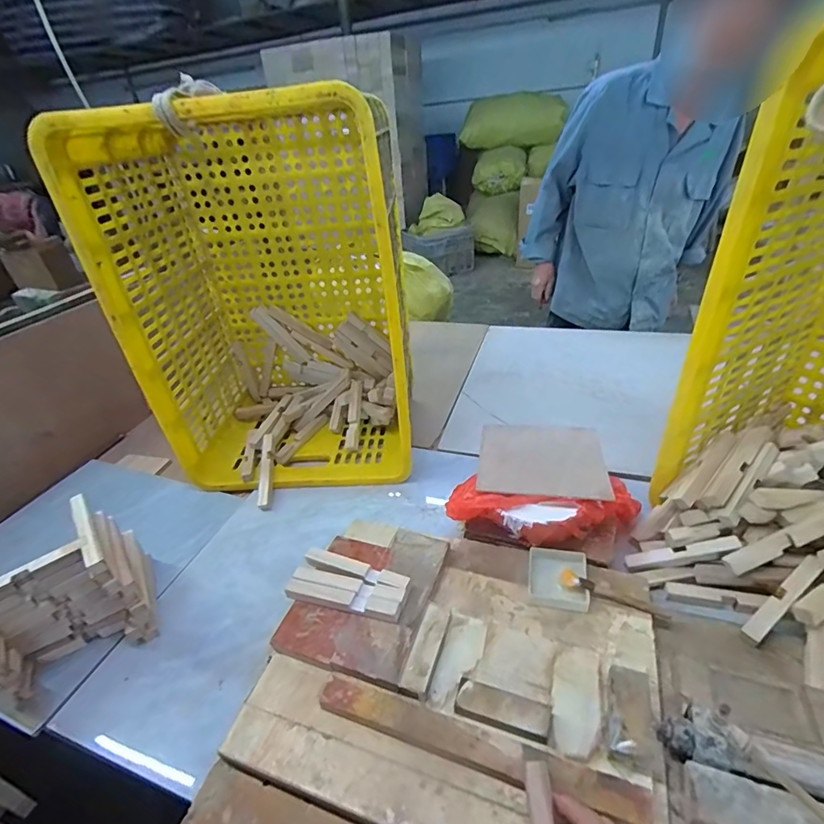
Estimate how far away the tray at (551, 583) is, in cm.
57.6
